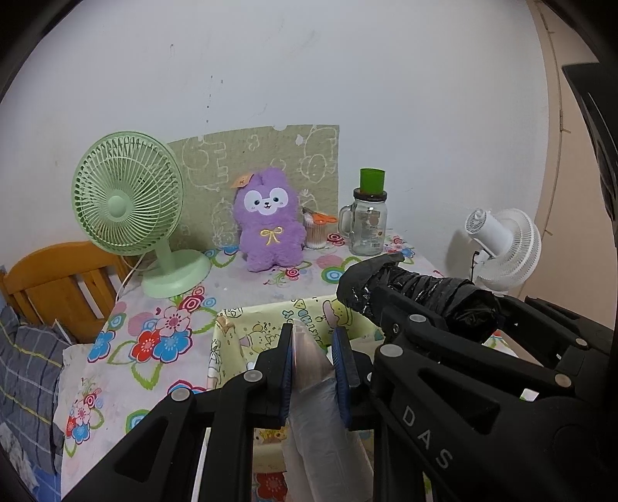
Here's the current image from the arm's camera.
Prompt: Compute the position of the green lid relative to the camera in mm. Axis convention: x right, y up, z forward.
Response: (120, 181, 436)

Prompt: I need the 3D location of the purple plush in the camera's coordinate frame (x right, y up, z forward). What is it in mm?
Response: (-73, 65, 453)

